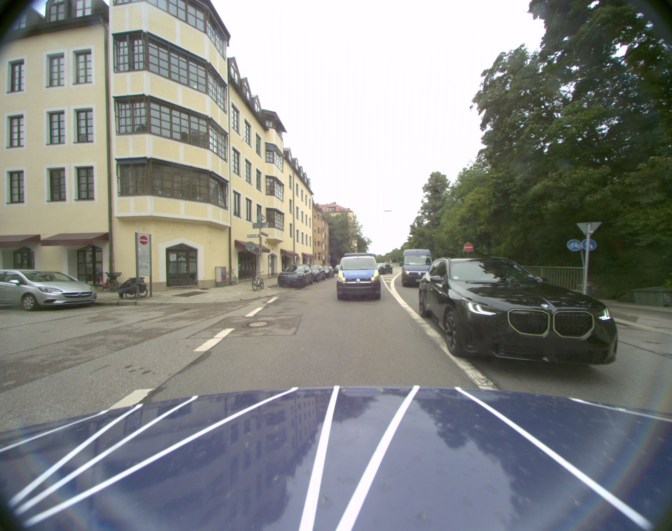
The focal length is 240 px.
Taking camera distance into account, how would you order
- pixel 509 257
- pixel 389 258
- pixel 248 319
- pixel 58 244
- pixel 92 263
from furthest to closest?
pixel 389 258, pixel 509 257, pixel 92 263, pixel 58 244, pixel 248 319

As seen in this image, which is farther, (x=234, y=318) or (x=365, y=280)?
(x=365, y=280)

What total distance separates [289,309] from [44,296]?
27.4 ft

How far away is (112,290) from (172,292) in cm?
300

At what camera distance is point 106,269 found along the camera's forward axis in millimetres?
12897

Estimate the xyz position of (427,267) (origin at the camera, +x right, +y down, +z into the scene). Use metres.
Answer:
(5.80, -0.01, 15.12)

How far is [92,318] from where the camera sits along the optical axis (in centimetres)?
762

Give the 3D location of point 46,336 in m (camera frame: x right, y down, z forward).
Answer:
(-7.08, 1.66, 5.74)

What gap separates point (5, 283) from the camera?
8595mm

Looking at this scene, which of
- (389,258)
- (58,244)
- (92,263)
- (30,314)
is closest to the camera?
(30,314)

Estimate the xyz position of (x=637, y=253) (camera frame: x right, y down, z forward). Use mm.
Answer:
(15672, -767, 12299)

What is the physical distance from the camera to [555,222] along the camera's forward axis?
53.0ft

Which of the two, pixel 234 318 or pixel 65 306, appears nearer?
pixel 234 318

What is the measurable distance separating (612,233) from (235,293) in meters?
21.3

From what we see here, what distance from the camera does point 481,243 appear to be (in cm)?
3350

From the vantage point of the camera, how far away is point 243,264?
19.4 metres

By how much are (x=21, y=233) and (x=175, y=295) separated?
10.4 meters

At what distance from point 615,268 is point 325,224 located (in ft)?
165

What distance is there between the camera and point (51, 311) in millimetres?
8200

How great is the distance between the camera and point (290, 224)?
30795 mm

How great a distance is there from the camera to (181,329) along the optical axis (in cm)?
630

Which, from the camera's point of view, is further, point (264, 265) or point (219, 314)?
point (264, 265)

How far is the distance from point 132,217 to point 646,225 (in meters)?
23.9
